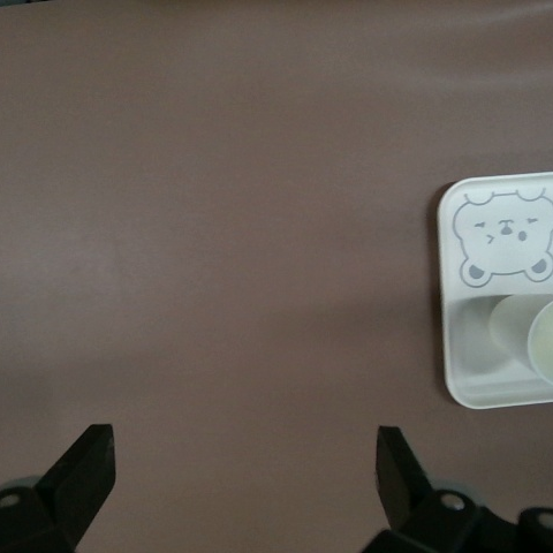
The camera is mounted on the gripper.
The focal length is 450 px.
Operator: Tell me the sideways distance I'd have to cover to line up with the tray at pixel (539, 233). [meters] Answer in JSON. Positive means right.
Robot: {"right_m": 0.266}
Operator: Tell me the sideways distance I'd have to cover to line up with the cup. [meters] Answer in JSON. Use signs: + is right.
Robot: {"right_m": 0.228}
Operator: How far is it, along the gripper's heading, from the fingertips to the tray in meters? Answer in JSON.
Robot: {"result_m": 0.272}
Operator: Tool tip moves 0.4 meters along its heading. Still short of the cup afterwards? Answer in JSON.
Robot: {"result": false}
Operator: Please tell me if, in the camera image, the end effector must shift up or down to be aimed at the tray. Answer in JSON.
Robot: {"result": "up"}
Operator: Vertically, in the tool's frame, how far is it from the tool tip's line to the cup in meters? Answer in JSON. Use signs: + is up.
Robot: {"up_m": 0.002}
